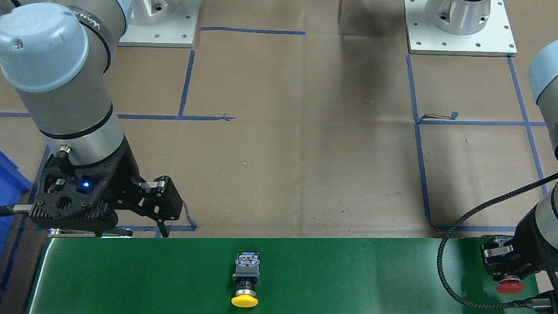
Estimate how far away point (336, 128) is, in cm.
96.4
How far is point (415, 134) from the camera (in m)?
0.974
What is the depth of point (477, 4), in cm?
103.9
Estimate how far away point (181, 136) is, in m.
0.939
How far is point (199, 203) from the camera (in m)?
0.873
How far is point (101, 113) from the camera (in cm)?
47.9
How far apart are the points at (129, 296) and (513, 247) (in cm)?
56.2
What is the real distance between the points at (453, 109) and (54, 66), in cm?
77.3
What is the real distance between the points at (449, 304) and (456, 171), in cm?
29.5
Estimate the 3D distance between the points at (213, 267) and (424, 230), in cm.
38.3
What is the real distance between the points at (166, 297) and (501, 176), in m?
0.651
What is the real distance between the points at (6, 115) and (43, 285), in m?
0.419
